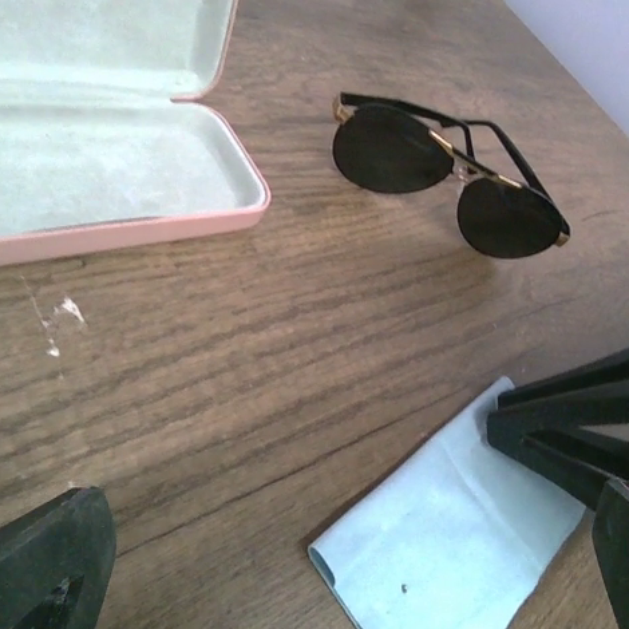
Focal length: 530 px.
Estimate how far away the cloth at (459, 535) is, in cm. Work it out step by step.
Physical span ≈ 6.9 cm
Endpoints: (399, 467), (521, 604)
Span in the image = √((521 − 399)² + (604 − 467)²) = 183 px
Depth = focal length × physical span ÷ span in the image = 530 × 6.9 ÷ 183 = 20.0 cm
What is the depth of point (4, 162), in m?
0.20
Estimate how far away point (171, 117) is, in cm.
23.9
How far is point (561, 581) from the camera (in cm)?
21.4
